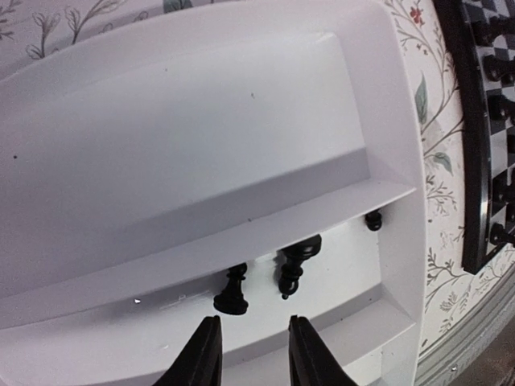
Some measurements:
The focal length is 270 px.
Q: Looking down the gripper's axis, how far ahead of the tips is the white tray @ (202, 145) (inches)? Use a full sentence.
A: Projected onto the approach axis, the distance from the fingertips to the white tray @ (202, 145) comes to 1.7 inches.
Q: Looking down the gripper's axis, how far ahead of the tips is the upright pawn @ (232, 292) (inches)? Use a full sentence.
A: Projected onto the approach axis, the distance from the fingertips to the upright pawn @ (232, 292) comes to 0.8 inches.
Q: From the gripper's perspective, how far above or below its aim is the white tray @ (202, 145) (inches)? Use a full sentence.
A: In the gripper frame, the vertical correction needed to align with the white tray @ (202, 145) is 2.2 inches up.
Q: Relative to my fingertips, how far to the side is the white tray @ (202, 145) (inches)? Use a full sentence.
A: The lateral move that lines the hand up with the white tray @ (202, 145) is 0.9 inches left.
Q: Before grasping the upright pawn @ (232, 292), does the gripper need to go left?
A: Yes.
